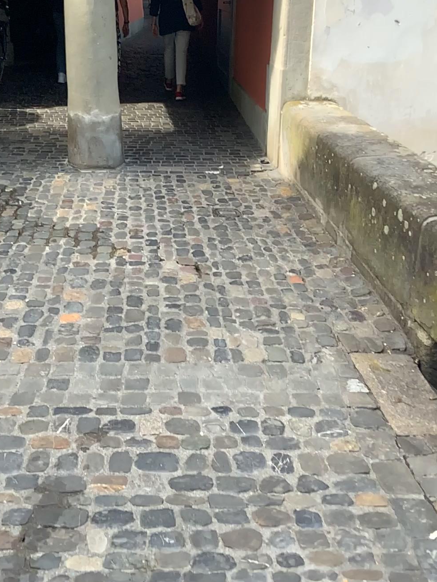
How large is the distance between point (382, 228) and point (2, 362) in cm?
189

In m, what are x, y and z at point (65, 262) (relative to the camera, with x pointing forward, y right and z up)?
(3.90, -0.85, 0.16)

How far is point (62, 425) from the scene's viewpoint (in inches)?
102

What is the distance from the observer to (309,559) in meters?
2.10

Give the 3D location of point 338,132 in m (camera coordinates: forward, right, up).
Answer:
(4.62, 0.79, 1.04)

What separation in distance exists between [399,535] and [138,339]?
1.42 m

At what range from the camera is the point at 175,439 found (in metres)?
2.55

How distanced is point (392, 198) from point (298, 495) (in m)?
1.63

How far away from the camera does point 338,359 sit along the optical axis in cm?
315

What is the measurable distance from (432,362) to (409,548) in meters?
1.33

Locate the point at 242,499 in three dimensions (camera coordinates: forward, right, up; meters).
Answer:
(2.30, 0.07, -0.65)

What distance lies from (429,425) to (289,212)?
231 cm

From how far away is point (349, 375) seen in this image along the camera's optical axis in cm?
304

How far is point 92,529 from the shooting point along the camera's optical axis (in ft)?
7.01

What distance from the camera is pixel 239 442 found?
8.40 ft

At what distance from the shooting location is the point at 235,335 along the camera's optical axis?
3272 mm

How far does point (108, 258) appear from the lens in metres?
3.96
